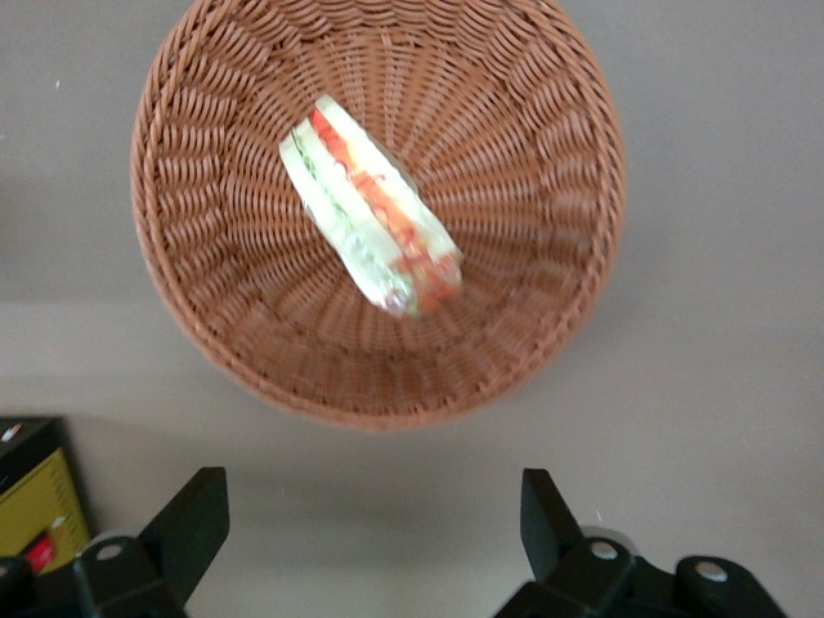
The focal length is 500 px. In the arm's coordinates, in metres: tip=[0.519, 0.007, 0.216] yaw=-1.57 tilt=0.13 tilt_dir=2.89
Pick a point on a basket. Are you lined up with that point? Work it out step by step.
Basket: pixel (484, 95)
Where the gripper would land: (406, 303)
Error right in the image: about 0.052 m
Error up in the image: about 0.141 m
Image right, in the arm's axes = (cos(yaw), sin(yaw)) = (cos(-1.57), sin(-1.57)) = (0.001, -1.000)
Image up, in the arm's axes = (-sin(yaw), cos(yaw)) = (1.000, 0.001)
Move = error right * image right + error up * image up = 0.052 * (0.001, -1.000) + 0.141 * (1.000, 0.001) = (0.141, -0.052) m
Target = tip + move = (0.519, 0.007) + (0.141, -0.052) = (0.660, -0.045) m
Length of the move = sqrt(0.141^2 + (-0.052)^2) = 0.150 m
Lined up (within 0.02 m)? 0.150 >= 0.02, so no
